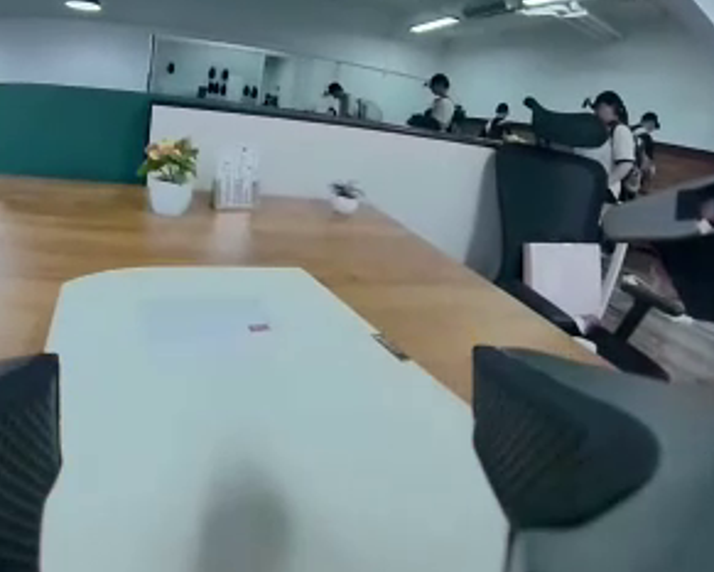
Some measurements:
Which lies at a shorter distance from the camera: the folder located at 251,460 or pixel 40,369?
pixel 40,369

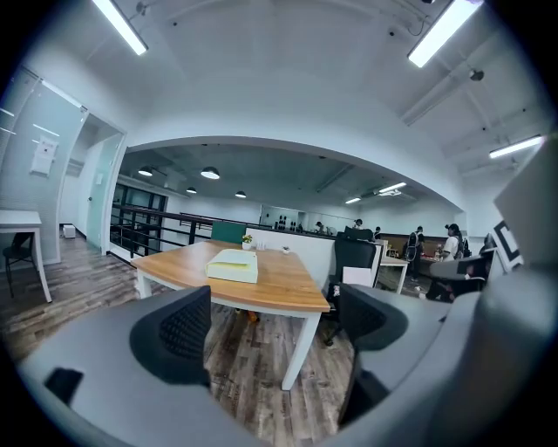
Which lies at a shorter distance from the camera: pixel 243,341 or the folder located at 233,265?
folder located at 233,265

